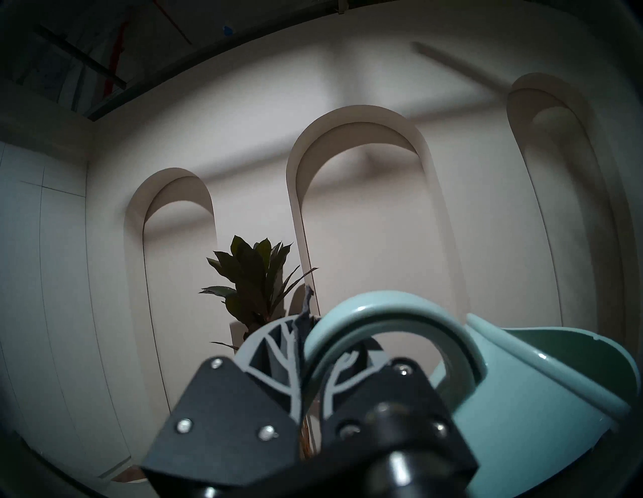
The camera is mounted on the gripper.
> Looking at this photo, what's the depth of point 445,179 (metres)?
1.282
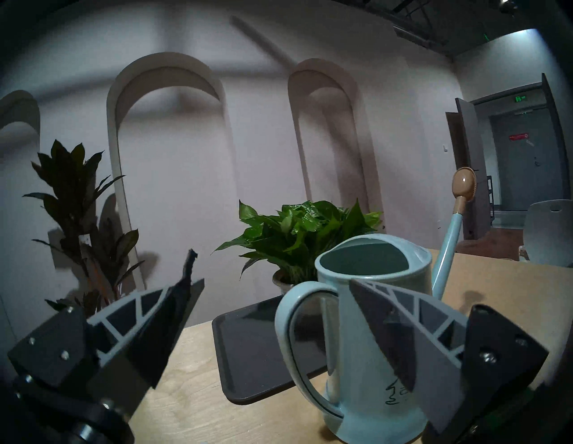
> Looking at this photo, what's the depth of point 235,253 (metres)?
1.740
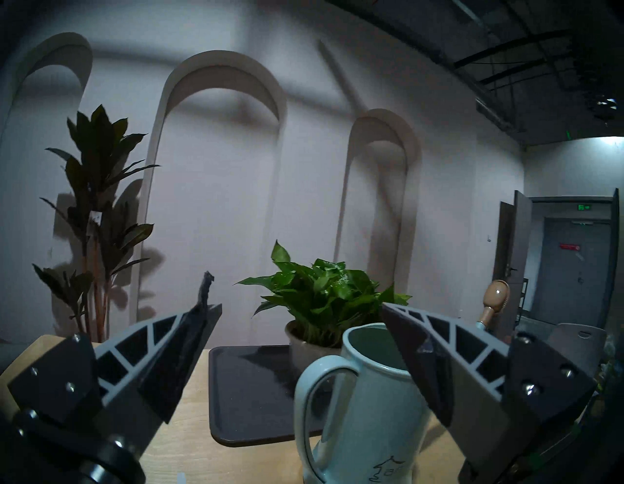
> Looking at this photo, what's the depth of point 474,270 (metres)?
2.981
